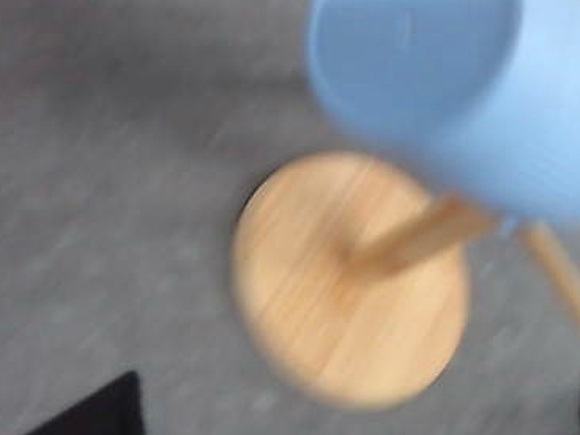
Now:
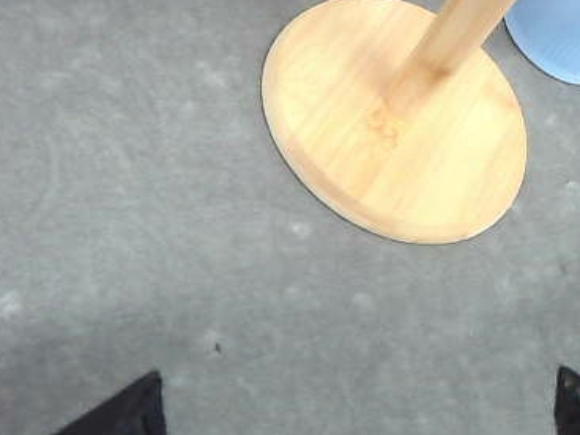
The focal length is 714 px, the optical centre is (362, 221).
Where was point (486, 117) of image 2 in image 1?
[432, 279]
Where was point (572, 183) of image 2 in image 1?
[502, 332]
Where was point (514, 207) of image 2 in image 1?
[453, 361]
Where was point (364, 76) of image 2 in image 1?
[328, 244]
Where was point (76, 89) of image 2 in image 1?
[61, 274]
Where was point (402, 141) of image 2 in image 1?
[358, 310]
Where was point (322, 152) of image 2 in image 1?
[287, 328]
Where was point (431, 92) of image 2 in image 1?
[387, 277]
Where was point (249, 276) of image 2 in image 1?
out of view
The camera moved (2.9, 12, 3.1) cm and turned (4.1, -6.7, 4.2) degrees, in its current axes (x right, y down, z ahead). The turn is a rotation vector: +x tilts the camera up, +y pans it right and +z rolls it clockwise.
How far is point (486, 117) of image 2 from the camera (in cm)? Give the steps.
In image 1: (432, 279)
Lens distortion: small
Corrected for the turn = (432, 279) rotated by (-4.1, 6.7, -4.2) degrees = (525, 324)
Shift in y = 324 − 117 = 207 px
Pixels from centre = 324 − 221 = 103 px
Depth = (focal length × move down − pixels from centre × move ahead) / shift = (714 × 12 − 103 × 3.1) / 207 = (8568 − 319.3) / 207 = 8248.7 / 207 = 39.8 cm
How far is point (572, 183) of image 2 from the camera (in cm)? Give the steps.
In image 1: (502, 332)
Lens distortion: small
Corrected for the turn = (502, 332) rotated by (-4.1, 6.7, -4.2) degrees = (604, 375)
Shift in y = 375 − 183 = 192 px
Pixels from centre = 375 − 221 = 154 px
Depth = (focal length × move down − pixels from centre × move ahead) / shift = (714 × 12 − 154 × 3.1) / 192 = (8568 − 477.4) / 192 = 8090.6 / 192 = 42.1 cm
